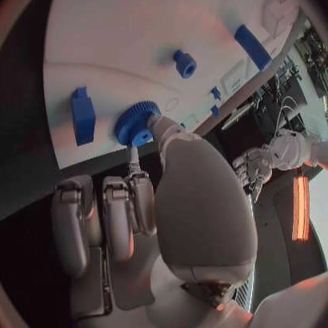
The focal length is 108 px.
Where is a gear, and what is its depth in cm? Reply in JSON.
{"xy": [136, 123], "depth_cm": 12.0}
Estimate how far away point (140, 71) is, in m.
0.073
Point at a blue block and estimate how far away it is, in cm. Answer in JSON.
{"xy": [83, 116], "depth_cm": 5.0}
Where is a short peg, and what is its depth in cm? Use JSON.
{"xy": [183, 63], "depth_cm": 5.9}
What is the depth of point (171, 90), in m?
0.118
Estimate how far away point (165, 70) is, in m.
0.084
